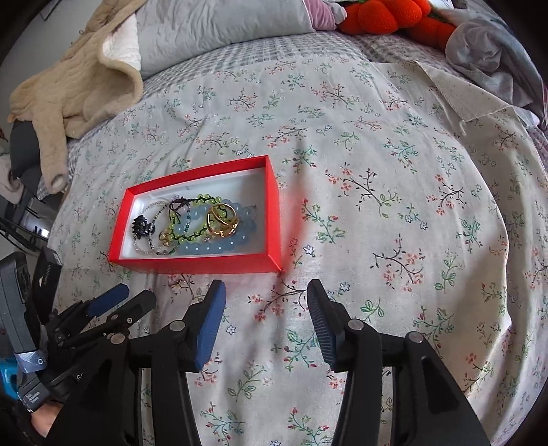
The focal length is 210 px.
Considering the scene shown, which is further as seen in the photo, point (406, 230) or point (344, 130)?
point (344, 130)

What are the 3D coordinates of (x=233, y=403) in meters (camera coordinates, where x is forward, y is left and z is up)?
(0.146, 0.032, -0.159)

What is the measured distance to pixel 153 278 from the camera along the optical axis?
0.758 ft

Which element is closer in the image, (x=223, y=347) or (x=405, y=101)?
(x=223, y=347)

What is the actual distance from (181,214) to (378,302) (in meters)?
0.198

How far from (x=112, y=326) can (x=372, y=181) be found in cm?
28.2

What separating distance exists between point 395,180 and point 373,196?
0.120 feet

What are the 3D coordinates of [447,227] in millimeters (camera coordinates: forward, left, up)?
(160, -186, 5)

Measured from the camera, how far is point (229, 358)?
170 millimetres

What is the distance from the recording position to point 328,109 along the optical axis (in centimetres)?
28.7

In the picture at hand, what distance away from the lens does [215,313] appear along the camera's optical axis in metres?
0.091

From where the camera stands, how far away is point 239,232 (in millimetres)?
173

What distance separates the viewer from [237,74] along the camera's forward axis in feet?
1.081

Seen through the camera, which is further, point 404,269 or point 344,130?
point 344,130

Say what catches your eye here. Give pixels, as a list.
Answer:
- beige garment (75, 82)

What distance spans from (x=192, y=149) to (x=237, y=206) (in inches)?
7.12

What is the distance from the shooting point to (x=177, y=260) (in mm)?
165

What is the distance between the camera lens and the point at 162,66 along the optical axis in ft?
1.651
